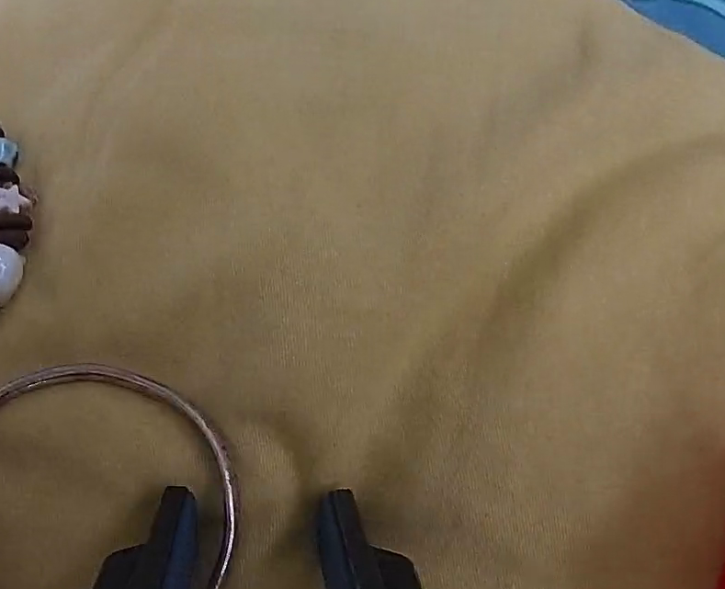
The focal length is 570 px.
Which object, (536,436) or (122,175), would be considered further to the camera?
(122,175)

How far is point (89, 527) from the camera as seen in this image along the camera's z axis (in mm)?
97

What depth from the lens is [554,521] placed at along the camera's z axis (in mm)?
101

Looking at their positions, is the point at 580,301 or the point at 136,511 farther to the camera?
the point at 580,301

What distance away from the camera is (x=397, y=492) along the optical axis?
0.10 metres

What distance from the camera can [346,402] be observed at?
110 mm

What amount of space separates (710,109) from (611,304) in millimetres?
92

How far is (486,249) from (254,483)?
7.0cm

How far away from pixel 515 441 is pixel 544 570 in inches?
1.04

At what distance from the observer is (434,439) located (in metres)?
0.11

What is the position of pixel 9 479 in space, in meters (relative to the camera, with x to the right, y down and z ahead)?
(-0.075, 0.039, 0.099)

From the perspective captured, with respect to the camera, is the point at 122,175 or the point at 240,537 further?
the point at 122,175

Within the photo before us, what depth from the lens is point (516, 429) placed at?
108 mm

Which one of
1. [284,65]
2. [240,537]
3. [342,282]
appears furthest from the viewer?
[284,65]

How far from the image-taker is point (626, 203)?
0.435 ft

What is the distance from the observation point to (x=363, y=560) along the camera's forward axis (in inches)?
3.31

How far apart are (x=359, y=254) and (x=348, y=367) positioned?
1.00 inches

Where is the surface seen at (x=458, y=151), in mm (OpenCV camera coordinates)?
(25, -35, 136)

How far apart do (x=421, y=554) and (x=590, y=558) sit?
0.04 meters

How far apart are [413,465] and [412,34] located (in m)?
0.12

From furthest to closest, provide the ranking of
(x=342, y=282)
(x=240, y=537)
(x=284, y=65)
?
1. (x=284, y=65)
2. (x=342, y=282)
3. (x=240, y=537)

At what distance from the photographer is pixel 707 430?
0.11m

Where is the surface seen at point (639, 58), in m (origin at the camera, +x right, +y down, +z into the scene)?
(0.094, -0.079, 0.160)
